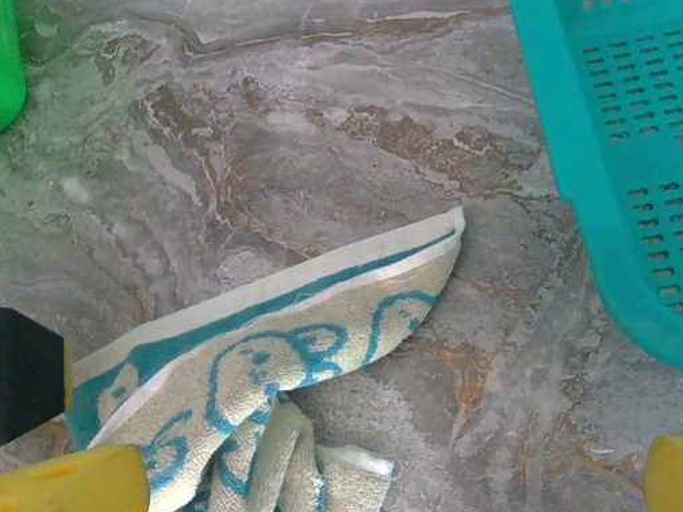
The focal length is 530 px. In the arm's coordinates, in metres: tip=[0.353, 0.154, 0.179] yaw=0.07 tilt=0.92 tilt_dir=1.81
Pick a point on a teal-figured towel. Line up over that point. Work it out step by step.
Teal-figured towel: at (252, 374)
Where the gripper would land: (472, 500)
Offset right in the image ≈ -0.078 m
Offset up in the image ≈ 0.046 m
Image right, in the arm's axes = (cos(yaw), sin(yaw)) = (cos(0.07), sin(0.07)) = (0.998, 0.070)
Image up, in the arm's axes = (-sin(yaw), cos(yaw)) = (-0.070, 0.998)
Move = offset right * image right + offset up * image up = -0.078 * (0.998, 0.070) + 0.046 * (-0.070, 0.998) = (-0.081, 0.040) m
Goal = tip + move = (0.353, 0.154) + (-0.081, 0.040) = (0.272, 0.194) m
Distance to move = sqrt((-0.081)^2 + 0.040^2) = 0.090 m
Lined up before the move (within 0.02 m)? 0.090 >= 0.02, so no
